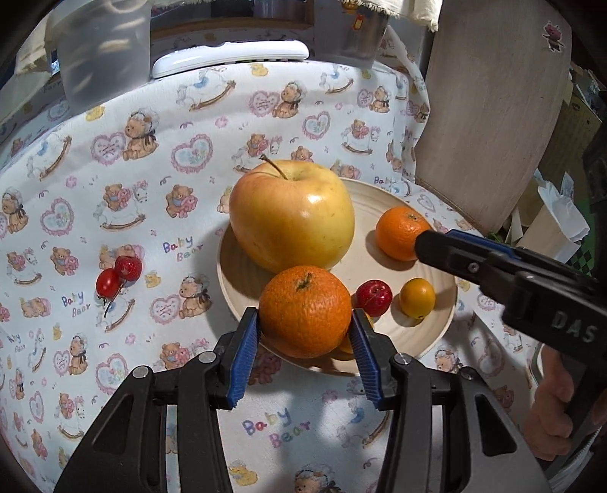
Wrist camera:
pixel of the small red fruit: x=374, y=298
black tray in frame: NO
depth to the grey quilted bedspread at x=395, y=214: not in this picture
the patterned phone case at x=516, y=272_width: not found
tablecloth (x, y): x=235, y=114
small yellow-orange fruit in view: YES
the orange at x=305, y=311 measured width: 4.5cm
